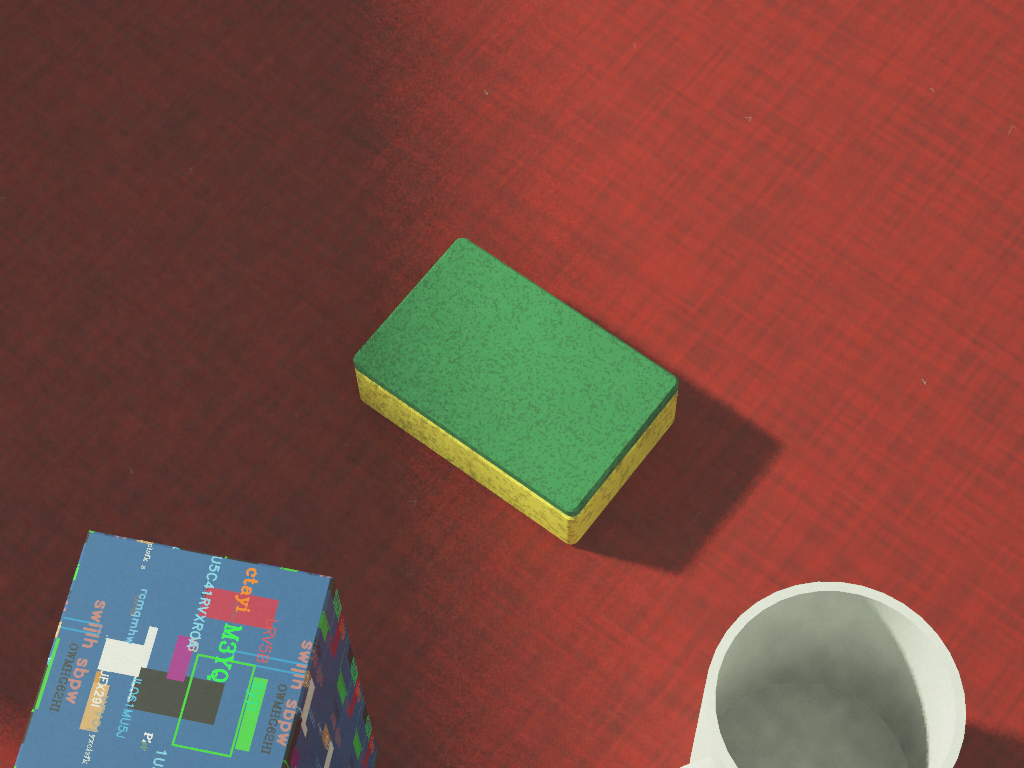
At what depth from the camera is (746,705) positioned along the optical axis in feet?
2.425

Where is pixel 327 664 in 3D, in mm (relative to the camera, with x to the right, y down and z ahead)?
(-51, 77, 603)

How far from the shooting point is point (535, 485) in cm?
74.5

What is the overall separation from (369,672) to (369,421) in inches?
3.74

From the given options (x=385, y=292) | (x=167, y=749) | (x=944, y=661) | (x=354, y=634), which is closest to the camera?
(x=167, y=749)

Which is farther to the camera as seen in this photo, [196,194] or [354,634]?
[196,194]

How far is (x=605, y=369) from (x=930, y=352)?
4.98 inches

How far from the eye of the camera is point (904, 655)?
682 mm

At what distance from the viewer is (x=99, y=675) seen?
57.6 cm

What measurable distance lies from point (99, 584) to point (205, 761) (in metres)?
0.058

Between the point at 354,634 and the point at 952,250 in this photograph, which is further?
the point at 952,250

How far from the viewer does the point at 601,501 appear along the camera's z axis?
76.4cm

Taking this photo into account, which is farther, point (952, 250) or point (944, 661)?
point (952, 250)

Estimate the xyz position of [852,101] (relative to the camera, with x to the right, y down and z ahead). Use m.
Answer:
(0.132, -0.110, 0.849)

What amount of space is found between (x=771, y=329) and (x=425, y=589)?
16.2 cm

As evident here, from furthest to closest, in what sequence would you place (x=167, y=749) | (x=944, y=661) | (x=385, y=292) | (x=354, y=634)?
1. (x=385, y=292)
2. (x=354, y=634)
3. (x=944, y=661)
4. (x=167, y=749)

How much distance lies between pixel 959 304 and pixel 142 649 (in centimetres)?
36.4

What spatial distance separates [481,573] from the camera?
766 mm

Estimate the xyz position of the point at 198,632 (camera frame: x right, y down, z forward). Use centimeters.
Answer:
(-8.3, 6.6, 58.1)

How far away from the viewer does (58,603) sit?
763 millimetres

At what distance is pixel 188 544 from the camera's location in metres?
0.772

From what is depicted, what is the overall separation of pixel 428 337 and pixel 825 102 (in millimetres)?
194

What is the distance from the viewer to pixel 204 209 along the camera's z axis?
832 millimetres
